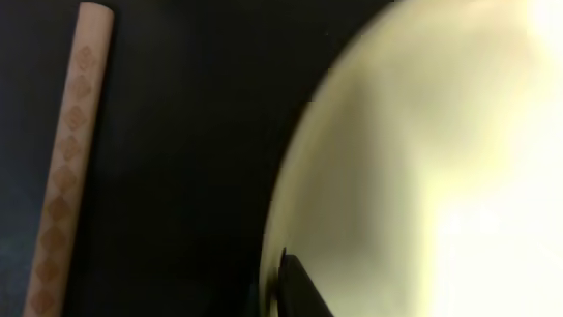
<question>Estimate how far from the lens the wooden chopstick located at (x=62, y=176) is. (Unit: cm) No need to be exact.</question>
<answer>Maybe 8 cm.</answer>
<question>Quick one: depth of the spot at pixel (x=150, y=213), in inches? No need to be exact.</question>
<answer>It's 3 in away.</answer>
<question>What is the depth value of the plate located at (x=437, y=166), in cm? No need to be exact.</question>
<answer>11 cm or so.</answer>
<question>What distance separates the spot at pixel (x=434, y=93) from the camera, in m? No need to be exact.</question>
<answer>0.11 m, roughly.</answer>
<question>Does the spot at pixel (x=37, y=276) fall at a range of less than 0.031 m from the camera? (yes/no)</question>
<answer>no</answer>
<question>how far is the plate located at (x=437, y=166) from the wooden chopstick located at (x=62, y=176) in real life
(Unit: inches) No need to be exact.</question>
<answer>It's about 4 in.</answer>
